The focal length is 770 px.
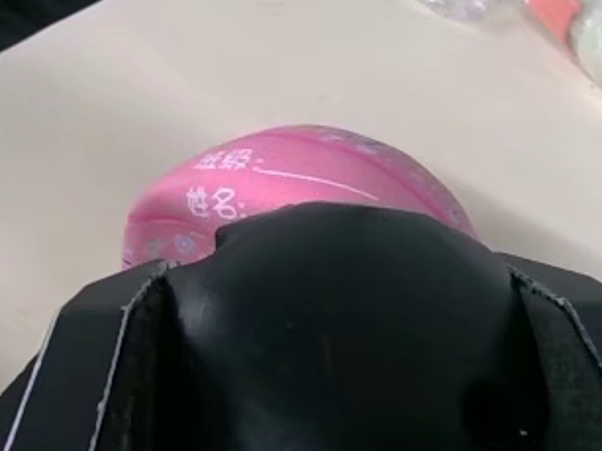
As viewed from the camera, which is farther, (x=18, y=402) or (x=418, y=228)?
(x=418, y=228)

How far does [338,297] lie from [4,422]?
0.114 ft

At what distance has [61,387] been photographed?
0.216ft

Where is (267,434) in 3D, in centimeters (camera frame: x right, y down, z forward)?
(-0.3, 2.0, 7.3)

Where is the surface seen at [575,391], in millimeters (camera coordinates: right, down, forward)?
(26, 16, 74)

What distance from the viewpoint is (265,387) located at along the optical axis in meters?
0.075

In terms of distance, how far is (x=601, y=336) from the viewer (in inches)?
2.87

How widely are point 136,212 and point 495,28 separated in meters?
0.388

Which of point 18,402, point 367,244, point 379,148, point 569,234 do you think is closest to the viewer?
point 18,402

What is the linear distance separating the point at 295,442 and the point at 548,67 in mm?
570

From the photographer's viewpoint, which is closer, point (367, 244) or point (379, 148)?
point (367, 244)

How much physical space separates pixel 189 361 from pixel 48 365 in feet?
0.054

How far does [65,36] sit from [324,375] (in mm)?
745

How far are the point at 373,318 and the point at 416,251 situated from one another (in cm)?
1.2

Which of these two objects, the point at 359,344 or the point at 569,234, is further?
the point at 569,234

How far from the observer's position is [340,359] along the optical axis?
7.5 centimetres

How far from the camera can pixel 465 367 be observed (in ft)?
0.254

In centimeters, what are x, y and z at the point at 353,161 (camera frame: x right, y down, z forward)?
(2.2, -2.7, 32.9)

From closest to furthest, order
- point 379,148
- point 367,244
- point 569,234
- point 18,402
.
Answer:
point 18,402 → point 367,244 → point 379,148 → point 569,234

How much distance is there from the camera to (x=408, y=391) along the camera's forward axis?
0.074 metres

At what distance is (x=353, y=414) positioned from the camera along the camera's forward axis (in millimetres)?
72

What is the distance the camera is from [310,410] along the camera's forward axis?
7.3 centimetres

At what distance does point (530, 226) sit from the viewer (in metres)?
0.485
